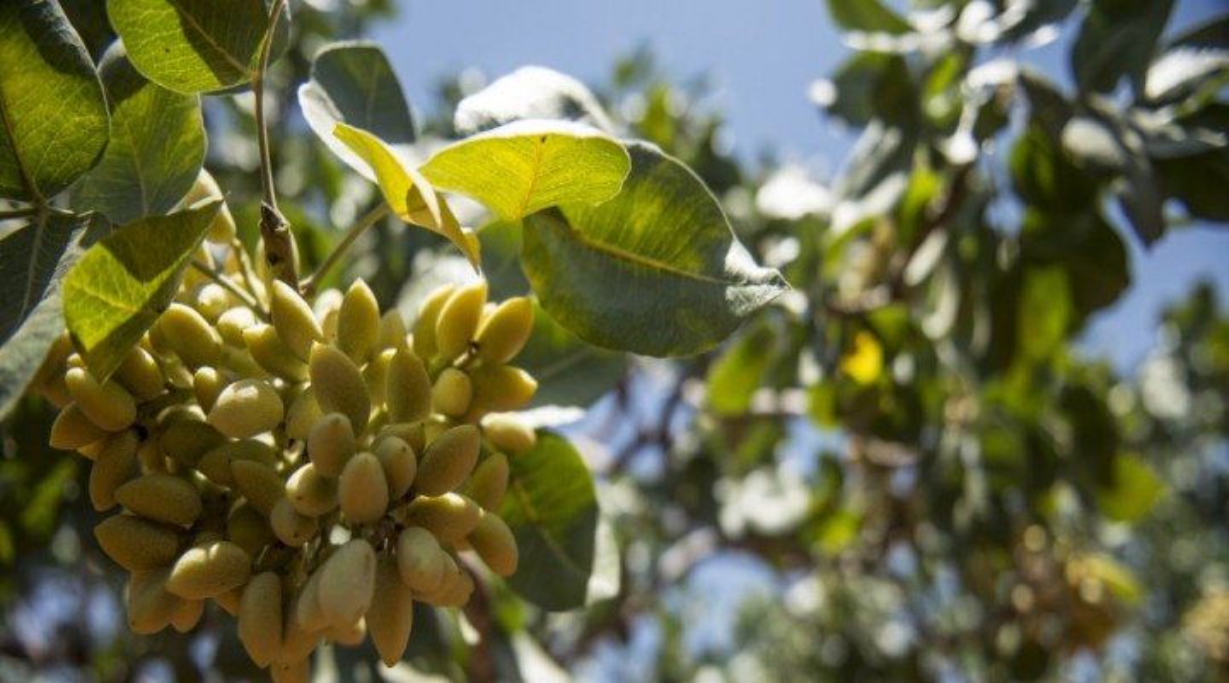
Prompt: What distance separates the large leaf at (646, 263) from the camera (inches)? A rough figure will do. Answer in a sentence.
Response: The camera sees the large leaf at (646, 263) at a depth of 15 inches.

Prompt: Before I do anything, I need to know how wide the large leaf at (646, 263) is. (in inches) A rough figure will do. Answer in a sentence.
Response: A grasp on the large leaf at (646, 263) requires a jaw opening of about 2 inches.

Prompt: Judging from the image, how far is the unripe pistachio at (390, 612) from the pistachio cluster at (301, 461) (inches)? A rough figure will do. Answer in a sentence.
Response: The vector from the unripe pistachio at (390, 612) to the pistachio cluster at (301, 461) has a length of 2 inches.

